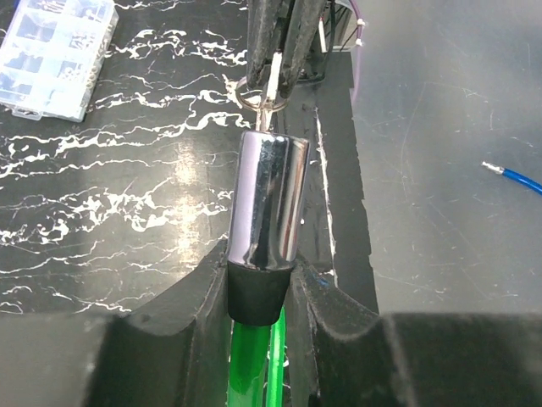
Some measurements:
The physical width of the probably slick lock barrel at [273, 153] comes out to 2.0 centimeters.
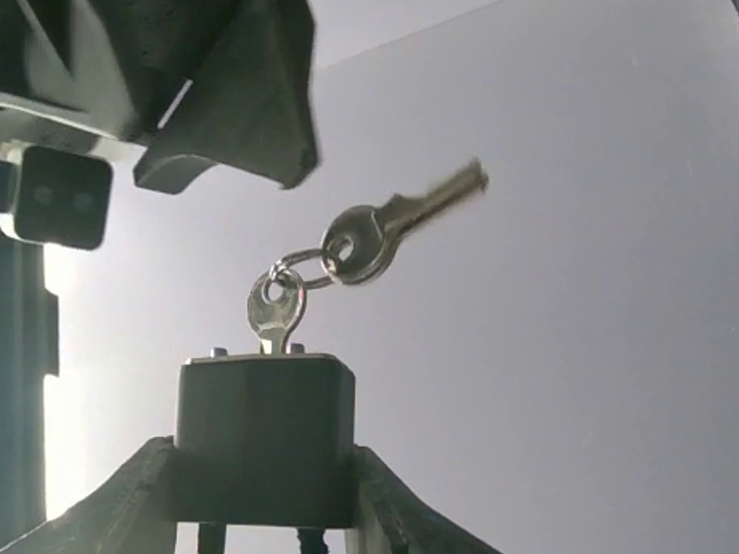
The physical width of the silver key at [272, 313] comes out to 1.2 centimeters.
